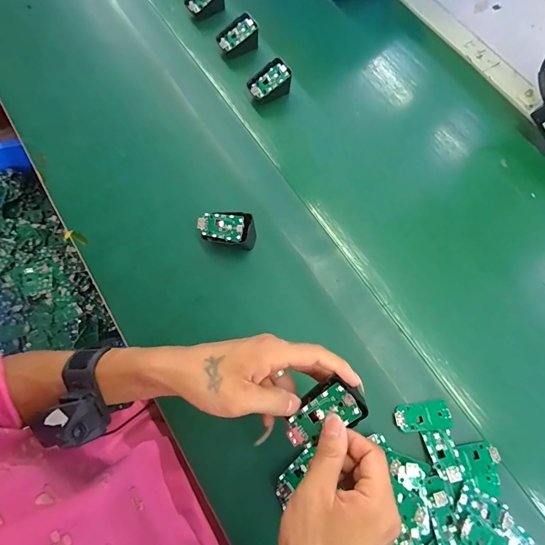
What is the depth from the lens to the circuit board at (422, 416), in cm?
39.9
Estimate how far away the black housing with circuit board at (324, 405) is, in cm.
29.3
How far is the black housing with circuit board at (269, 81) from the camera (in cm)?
54.9
